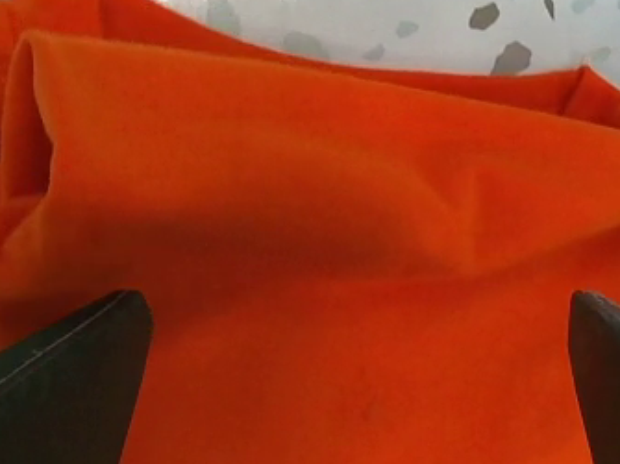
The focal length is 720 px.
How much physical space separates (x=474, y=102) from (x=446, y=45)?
0.152 ft

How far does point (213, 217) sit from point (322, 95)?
0.040 m

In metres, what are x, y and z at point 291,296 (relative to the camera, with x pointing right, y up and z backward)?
(-0.004, -0.016, -0.188)

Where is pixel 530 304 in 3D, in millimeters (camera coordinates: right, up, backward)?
(75, -25, -240)

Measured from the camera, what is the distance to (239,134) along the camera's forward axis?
0.151m

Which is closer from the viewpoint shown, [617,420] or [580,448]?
[617,420]

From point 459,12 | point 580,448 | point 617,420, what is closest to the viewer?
point 617,420

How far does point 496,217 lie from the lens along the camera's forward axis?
0.196 meters

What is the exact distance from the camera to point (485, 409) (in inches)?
9.47

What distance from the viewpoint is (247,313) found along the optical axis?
184mm

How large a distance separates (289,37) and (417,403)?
119 millimetres

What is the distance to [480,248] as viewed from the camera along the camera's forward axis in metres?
0.194

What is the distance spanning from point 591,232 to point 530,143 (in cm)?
3.5

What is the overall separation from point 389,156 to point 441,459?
112mm

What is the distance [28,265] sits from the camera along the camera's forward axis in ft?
0.475

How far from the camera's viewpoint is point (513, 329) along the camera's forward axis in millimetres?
240

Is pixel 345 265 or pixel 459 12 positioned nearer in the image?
pixel 345 265

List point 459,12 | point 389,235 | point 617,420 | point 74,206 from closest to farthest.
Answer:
point 617,420, point 74,206, point 389,235, point 459,12

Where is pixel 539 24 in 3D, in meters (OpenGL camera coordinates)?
(0.085, 0.077, -0.255)

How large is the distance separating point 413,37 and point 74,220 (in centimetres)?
13.6

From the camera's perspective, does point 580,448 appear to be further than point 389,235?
Yes

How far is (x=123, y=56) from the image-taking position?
13.8 centimetres

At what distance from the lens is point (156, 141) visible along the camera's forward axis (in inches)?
5.57
